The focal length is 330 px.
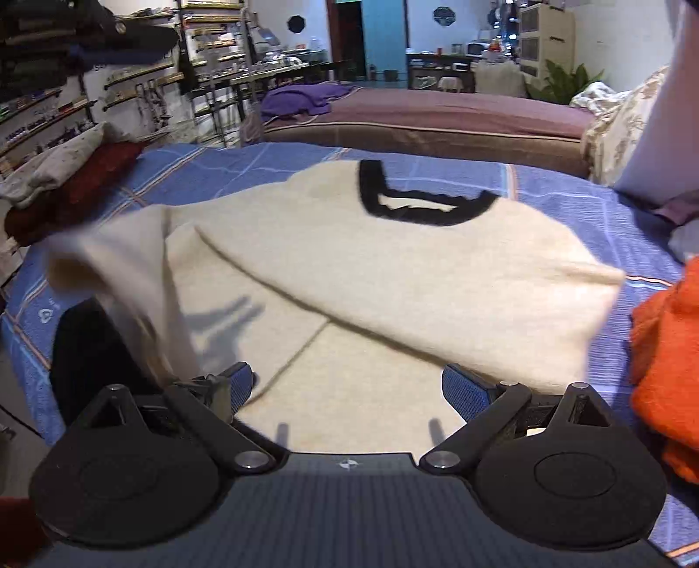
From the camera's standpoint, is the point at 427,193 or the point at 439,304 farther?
the point at 427,193

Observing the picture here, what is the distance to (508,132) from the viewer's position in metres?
0.815

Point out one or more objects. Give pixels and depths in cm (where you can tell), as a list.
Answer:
- black neckline [419,206]: 40.0 cm
- blue plaid bedspread [568,206]: 37.5 cm
- cream sweater [393,262]: 30.3 cm
- folded orange garment [669,358]

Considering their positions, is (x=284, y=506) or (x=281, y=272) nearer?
(x=284, y=506)

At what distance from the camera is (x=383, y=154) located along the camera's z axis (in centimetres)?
55.1

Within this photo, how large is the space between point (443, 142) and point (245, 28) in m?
4.696

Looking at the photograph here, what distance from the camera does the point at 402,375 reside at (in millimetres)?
232

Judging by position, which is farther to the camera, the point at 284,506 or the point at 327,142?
the point at 327,142

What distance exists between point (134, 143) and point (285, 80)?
3.209 metres

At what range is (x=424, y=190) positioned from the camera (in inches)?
16.97

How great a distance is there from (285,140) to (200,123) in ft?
10.556

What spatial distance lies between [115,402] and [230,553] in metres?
0.060

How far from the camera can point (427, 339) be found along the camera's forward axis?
0.769 ft

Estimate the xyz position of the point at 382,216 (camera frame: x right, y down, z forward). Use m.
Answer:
(0.034, -0.086, 0.385)

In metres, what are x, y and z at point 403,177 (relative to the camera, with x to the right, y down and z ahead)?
(0.074, -0.165, 0.467)

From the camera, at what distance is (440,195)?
41.4cm

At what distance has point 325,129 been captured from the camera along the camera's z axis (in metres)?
0.907

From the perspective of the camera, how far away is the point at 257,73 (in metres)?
2.648
